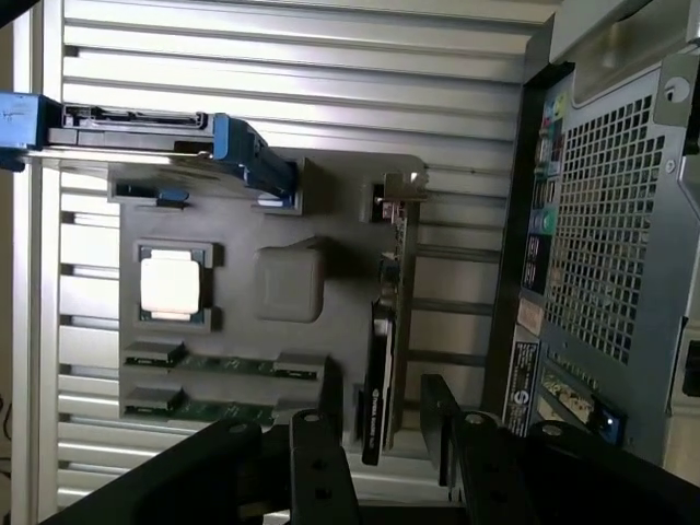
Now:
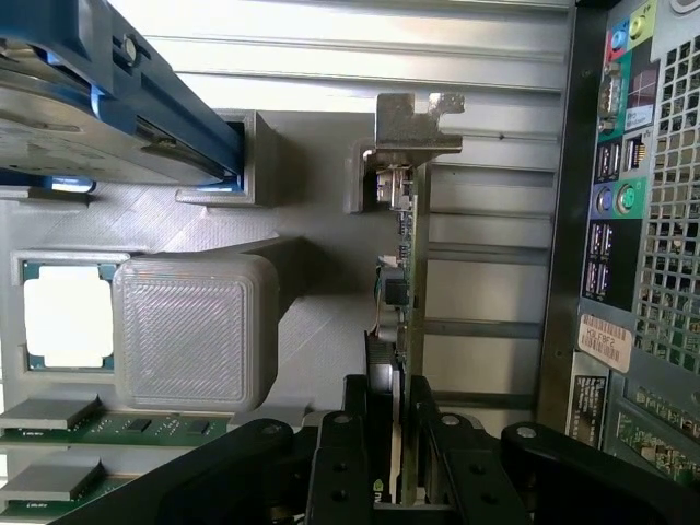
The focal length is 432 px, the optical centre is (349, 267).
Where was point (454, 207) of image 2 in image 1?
[437, 220]
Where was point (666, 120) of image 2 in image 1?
[565, 174]
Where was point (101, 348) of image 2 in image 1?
[191, 307]
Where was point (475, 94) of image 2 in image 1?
[455, 141]
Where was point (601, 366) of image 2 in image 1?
[532, 336]
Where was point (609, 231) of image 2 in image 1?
[538, 242]
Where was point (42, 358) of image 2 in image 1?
[149, 312]
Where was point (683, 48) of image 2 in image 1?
[573, 131]
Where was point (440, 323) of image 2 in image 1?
[424, 301]
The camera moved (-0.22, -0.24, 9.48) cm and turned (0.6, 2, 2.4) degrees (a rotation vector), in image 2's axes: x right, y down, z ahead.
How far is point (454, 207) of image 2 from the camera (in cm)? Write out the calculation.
In image 1: (437, 220)
Lens distortion: small
Without the rotation = (437, 220) rotated by (-0.6, -2, -2.4) degrees = (419, 222)
Disparity in x = 419 − 454 = -35 px
Pixels from centre = 419 − 349 = 70 px
Depth = (focal length × move right − pixels from centre × move ahead) ÷ disparity = (432 × (-0.22) − 70 × 9.48) ÷ (-35) = (-95.04 − 663.6) ÷ (-35) = -758.64 ÷ (-35) = 21.7 cm
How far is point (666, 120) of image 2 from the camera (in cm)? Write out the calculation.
In image 1: (565, 174)
Lens distortion: small
Without the rotation = (565, 174) rotated by (-0.6, -2, -2.4) degrees = (542, 172)
Disparity in x = 542 − 666 = -124 px
Pixels from centre = 542 − 349 = 193 px
Depth = (focal length × move right − pixels from centre × move ahead) ÷ disparity = (432 × (-0.22) − 193 × 9.48) ÷ (-124) = (-95.04 − 1829.64) ÷ (-124) = -1924.68 ÷ (-124) = 15.5 cm
